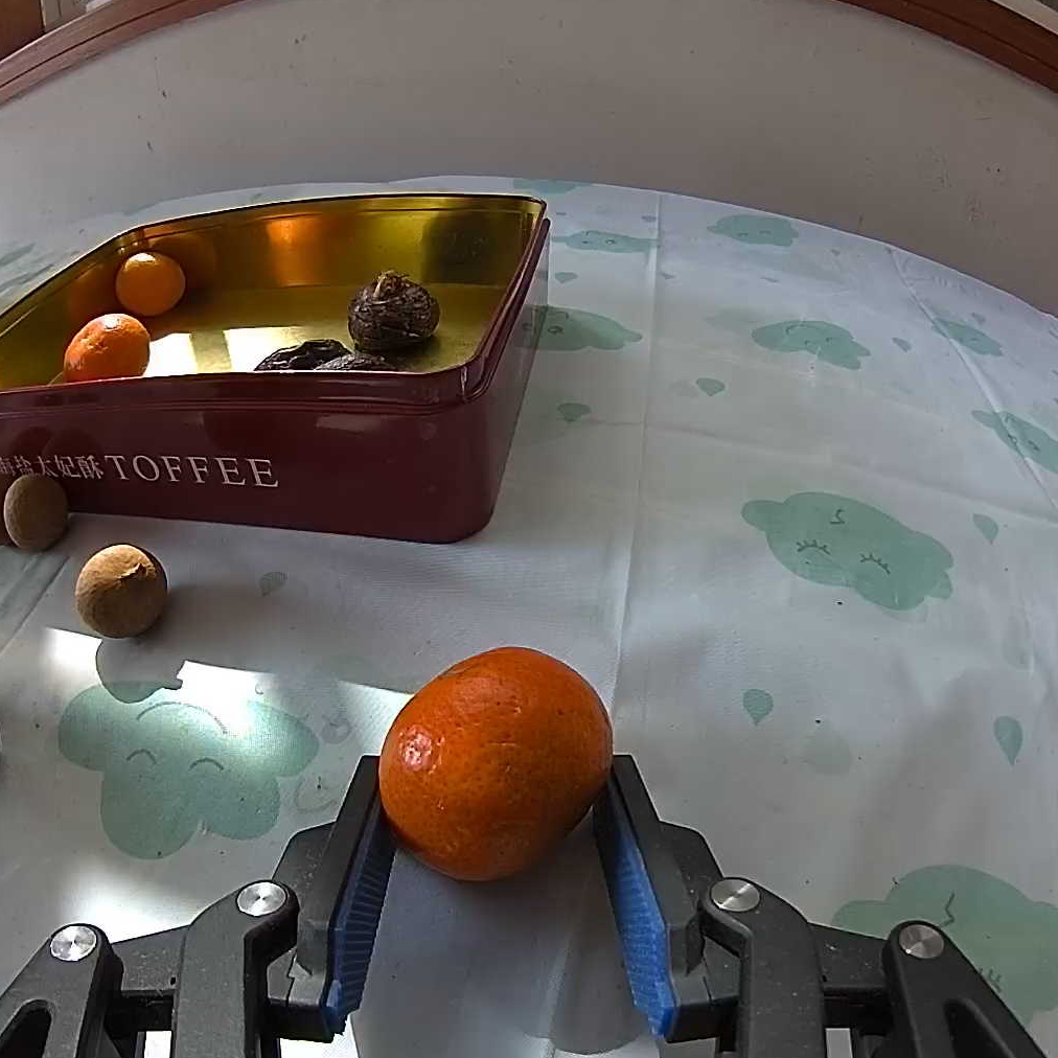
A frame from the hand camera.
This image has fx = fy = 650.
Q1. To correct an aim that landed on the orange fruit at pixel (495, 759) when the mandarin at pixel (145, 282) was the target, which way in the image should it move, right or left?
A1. left

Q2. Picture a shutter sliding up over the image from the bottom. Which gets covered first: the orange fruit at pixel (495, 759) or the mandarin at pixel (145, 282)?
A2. the orange fruit

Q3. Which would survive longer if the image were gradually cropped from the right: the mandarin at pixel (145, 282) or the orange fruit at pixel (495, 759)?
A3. the mandarin

